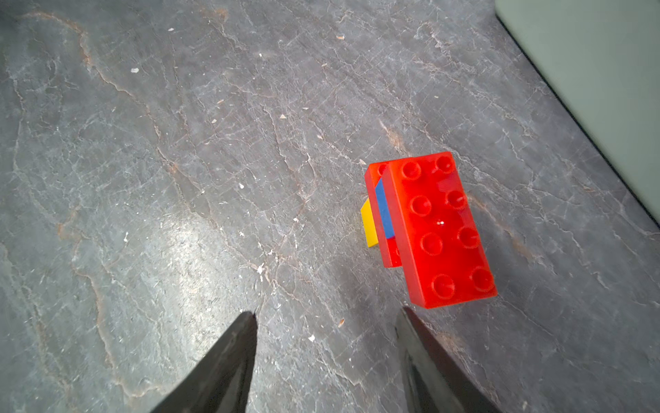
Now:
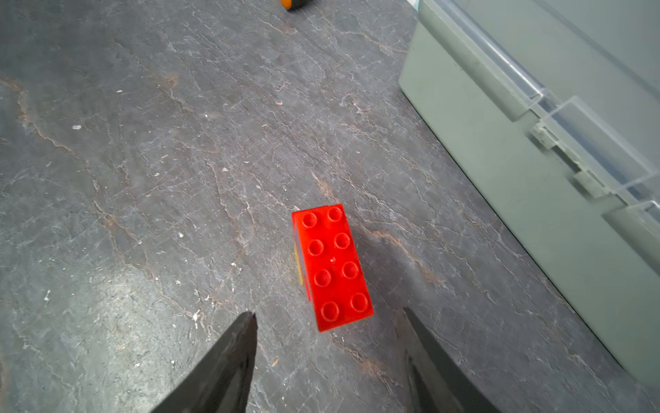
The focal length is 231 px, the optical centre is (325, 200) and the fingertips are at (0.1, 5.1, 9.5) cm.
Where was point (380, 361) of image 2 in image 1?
[457, 336]
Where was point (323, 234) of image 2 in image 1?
[430, 189]
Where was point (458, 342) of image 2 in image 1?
[554, 328]
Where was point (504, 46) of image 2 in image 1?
out of view
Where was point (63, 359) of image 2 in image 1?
[145, 296]
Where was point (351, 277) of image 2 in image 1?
[469, 247]
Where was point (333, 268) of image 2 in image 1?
[444, 233]
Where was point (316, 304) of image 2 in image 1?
[423, 275]
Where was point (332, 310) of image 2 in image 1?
[444, 285]
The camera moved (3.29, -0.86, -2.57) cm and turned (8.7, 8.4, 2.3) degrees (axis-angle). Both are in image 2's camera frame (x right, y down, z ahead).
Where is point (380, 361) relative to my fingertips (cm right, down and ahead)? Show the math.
Same point in image 1: (457, 336)
Lens distortion: small
Corrected for the turn = (457, 336) rotated by (-8.7, -8.4, -2.3) degrees = (432, 370)
Disparity in x = 432 - 380 = 52 px
Pixels from centre = 432 - 325 = 107 px
Depth = (focal length * move right - pixels from centre * move ahead) / disparity = (231 * 3.29 - 107 * (-2.57)) / 52 = (759.99 - (-274.99)) / 52 = 1034.98 / 52 = 19.9 cm
Right of the camera ≈ 4.8 cm
Down from the camera ≈ 12.9 cm
Offset = (right, down, depth) - fingertips = (4.8, 12.9, 19.9) - (0.1, 5.1, 9.5) = (4.7, 7.8, 10.4) cm
Between the fingers? no
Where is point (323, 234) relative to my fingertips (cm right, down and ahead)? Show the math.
Same point in image 1: (430, 189)
Lens distortion: small
Corrected for the turn = (430, 189) rotated by (-8.7, -8.4, -2.3) degrees = (392, 221)
Disparity in x = 392 - 323 = 69 px
Pixels from centre = 392 - 325 = 67 px
Depth = (focal length * move right - pixels from centre * move ahead) / disparity = (231 * 3.29 - 67 * (-2.57)) / 69 = (759.99 - (-172.19)) / 69 = 932.18 / 69 = 13.5 cm
Right of the camera = (x - centre x) * depth / focal length = (323 - 325) * 13.5 / 231 = -0.1 cm
Down from the camera = (y - centre y) * depth / focal length = (234 - 200) * 13.5 / 231 = 2.0 cm
Offset = (right, down, depth) - fingertips = (-0.1, 2.0, 13.5) - (0.1, 5.1, 9.5) = (-0.2, -3.1, 4.0) cm
Between the fingers? no
